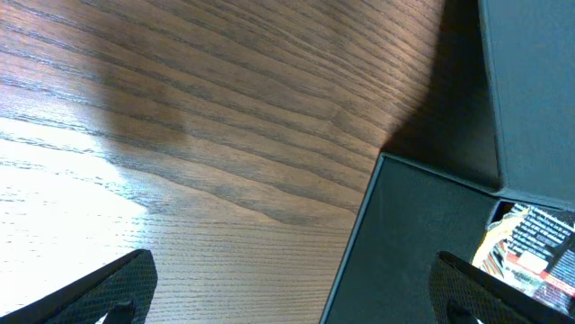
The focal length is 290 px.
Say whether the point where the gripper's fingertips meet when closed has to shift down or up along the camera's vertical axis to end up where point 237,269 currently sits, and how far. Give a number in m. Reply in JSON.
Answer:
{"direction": "down", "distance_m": 0.033}

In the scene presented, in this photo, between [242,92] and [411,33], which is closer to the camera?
[242,92]

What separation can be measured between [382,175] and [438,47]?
0.10 metres

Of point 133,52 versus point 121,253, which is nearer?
point 133,52

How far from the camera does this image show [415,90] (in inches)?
8.02

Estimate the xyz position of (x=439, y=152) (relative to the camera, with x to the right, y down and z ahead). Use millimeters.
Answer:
(118, -9, 235)

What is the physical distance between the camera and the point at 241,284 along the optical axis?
18.9 cm

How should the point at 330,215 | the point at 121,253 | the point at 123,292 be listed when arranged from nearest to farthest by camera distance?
the point at 123,292, the point at 121,253, the point at 330,215

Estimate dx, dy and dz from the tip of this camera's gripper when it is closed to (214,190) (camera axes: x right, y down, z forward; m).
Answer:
(-0.043, -0.019, 0.066)

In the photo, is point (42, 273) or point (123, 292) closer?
point (123, 292)

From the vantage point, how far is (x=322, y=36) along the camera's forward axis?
6.40 inches

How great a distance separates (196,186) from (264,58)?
77 millimetres

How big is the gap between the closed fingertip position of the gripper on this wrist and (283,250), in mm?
104

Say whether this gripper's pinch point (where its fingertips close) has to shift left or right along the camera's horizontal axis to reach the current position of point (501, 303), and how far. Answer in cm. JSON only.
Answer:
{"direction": "right", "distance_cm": 4.7}

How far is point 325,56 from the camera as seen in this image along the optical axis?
167 millimetres

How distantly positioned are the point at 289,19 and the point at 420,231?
0.14 metres

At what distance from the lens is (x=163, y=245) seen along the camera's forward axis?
0.16 meters

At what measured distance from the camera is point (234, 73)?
148 millimetres

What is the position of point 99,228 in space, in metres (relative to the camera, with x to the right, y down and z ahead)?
(-0.095, 0.032, 0.142)

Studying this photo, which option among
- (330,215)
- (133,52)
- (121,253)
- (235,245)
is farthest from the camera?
(330,215)

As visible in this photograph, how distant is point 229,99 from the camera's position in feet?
0.49

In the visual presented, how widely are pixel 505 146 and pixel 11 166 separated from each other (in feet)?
0.72

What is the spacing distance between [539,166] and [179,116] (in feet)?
0.60

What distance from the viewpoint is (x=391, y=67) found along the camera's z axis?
0.19 meters

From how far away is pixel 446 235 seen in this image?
0.15m

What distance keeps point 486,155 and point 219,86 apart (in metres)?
0.25

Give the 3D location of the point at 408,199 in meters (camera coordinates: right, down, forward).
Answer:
(0.070, 0.022, 0.177)
